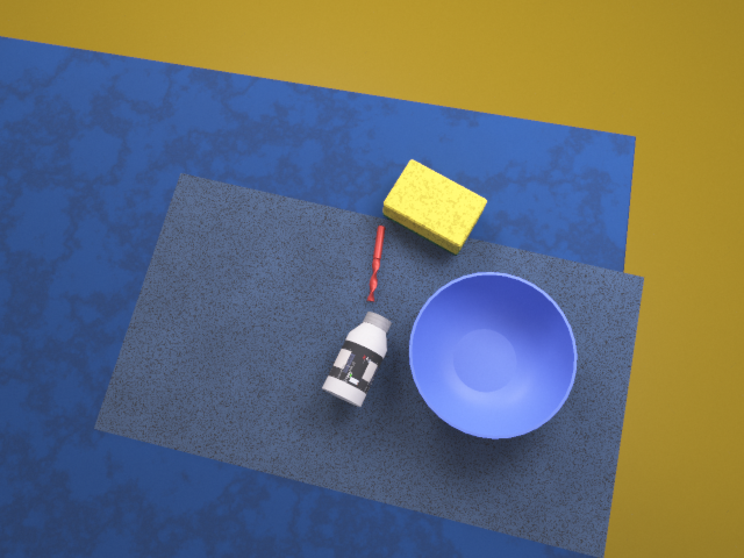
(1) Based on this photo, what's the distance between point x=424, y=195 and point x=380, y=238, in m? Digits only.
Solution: 0.073
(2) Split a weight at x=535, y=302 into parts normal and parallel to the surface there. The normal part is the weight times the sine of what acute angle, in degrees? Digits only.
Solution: 25
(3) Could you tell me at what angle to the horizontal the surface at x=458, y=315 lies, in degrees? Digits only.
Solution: 40
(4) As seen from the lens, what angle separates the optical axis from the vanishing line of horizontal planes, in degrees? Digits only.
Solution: 75
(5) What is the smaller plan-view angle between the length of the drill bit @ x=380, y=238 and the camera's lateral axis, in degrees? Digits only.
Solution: 82
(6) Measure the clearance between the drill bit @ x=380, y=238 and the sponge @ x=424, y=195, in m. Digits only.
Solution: 0.013
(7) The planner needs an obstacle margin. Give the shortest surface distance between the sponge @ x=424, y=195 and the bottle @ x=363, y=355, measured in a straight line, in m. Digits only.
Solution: 0.114
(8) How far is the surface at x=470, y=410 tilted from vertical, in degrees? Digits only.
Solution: 47
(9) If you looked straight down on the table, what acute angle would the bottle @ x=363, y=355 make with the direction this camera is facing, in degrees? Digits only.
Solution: 27
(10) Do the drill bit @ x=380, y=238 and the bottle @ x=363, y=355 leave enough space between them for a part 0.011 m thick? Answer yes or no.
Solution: Yes.
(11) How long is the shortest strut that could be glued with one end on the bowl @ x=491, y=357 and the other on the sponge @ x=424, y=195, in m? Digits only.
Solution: 0.045
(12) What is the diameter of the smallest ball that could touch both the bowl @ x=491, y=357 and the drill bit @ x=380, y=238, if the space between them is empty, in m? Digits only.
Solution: 0.071
